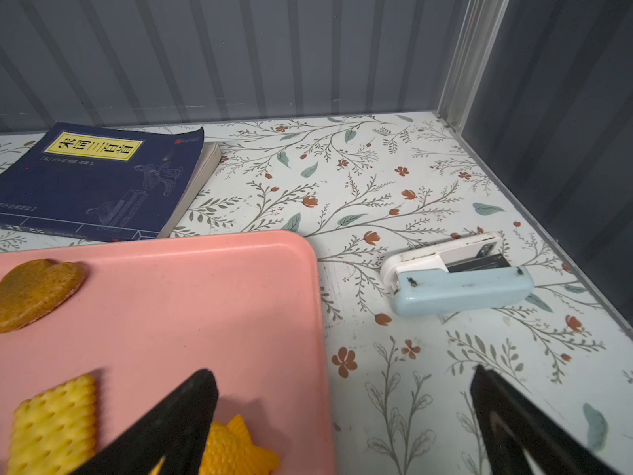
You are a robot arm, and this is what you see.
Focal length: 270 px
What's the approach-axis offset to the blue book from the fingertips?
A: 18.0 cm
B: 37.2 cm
A: 18.0 cm
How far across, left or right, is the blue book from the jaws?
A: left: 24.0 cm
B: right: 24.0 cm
A: left: 24.0 cm
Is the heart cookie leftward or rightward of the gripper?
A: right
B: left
B: left
